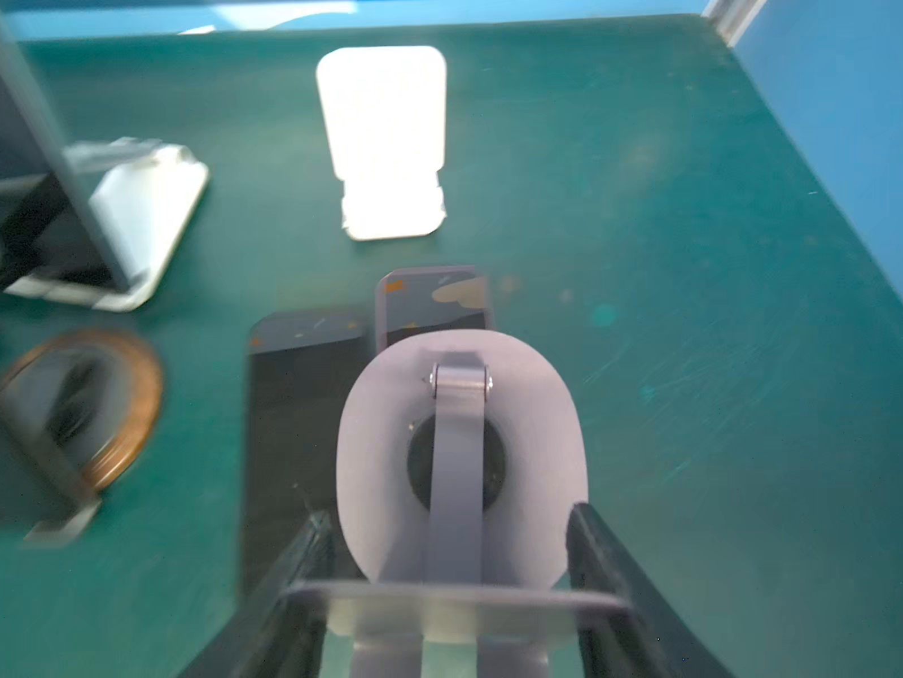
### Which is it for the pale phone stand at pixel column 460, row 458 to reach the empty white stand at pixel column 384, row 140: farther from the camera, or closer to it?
Farther.

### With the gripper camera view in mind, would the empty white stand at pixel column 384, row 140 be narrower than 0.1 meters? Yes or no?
Yes.

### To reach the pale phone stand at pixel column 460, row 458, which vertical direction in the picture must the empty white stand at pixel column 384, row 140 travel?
Down.

